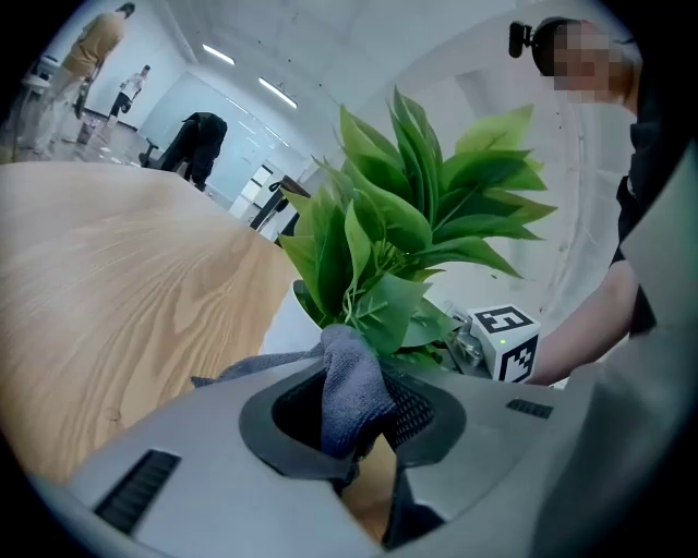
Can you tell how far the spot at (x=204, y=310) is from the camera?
153 mm
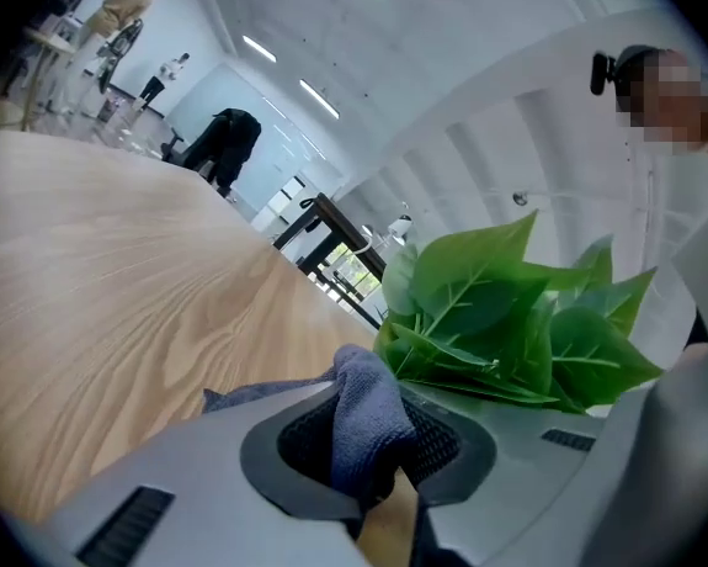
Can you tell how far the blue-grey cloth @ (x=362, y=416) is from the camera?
72 mm
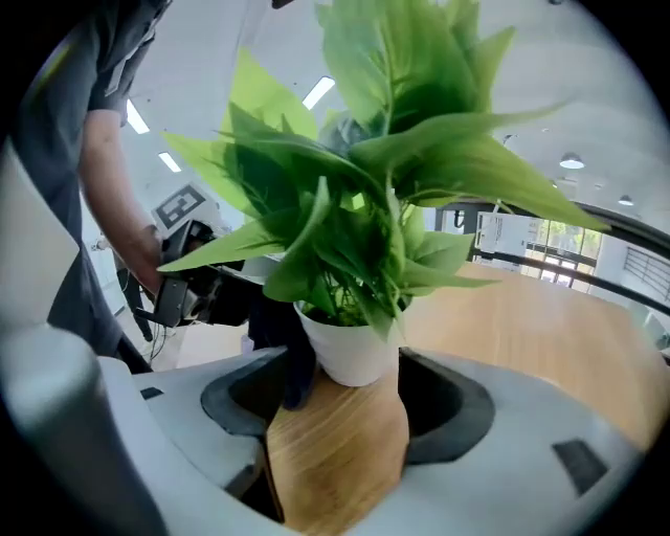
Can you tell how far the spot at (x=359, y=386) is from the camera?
153 mm
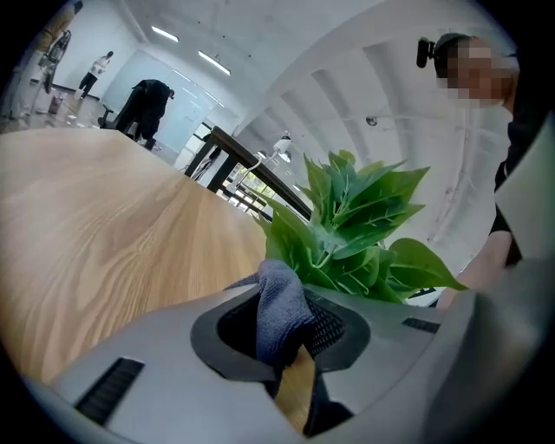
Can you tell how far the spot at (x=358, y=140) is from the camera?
2913 mm
